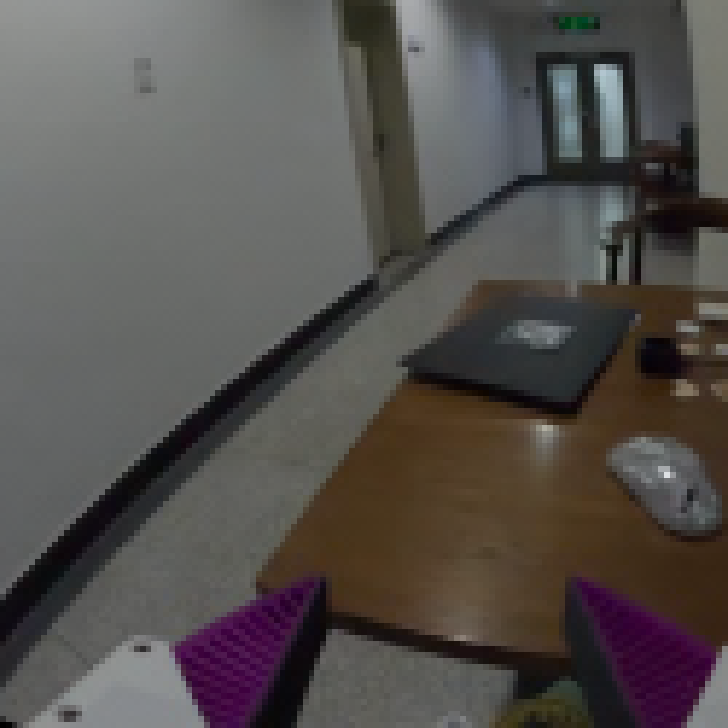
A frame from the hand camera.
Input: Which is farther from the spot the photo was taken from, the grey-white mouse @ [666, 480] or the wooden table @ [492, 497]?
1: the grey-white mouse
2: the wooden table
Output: 2
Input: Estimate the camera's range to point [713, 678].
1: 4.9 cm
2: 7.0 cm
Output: 2
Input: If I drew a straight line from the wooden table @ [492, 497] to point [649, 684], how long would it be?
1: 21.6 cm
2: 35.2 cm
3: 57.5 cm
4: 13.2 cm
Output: 2
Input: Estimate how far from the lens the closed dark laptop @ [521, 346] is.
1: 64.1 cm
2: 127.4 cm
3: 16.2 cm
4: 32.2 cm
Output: 1
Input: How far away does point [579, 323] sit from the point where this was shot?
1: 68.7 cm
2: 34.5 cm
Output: 1
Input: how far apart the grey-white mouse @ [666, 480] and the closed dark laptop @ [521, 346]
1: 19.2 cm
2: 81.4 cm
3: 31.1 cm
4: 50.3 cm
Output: 3
